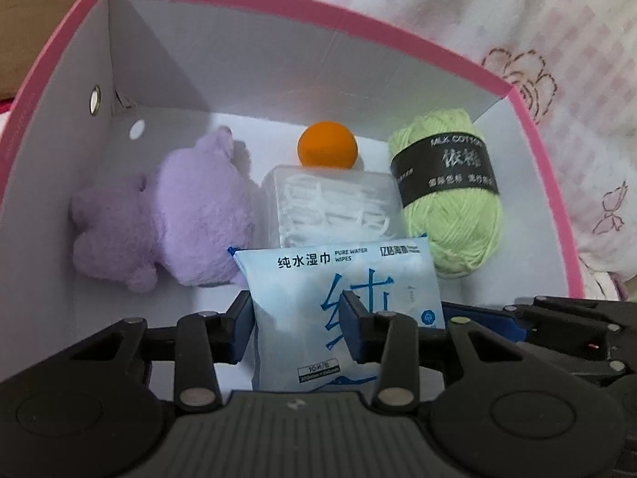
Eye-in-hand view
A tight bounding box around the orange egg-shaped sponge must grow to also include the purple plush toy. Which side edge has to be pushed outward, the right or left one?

left

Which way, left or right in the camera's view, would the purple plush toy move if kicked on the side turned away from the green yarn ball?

right

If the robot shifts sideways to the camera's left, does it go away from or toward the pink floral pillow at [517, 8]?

away from

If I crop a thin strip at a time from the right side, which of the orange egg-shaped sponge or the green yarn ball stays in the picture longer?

the orange egg-shaped sponge

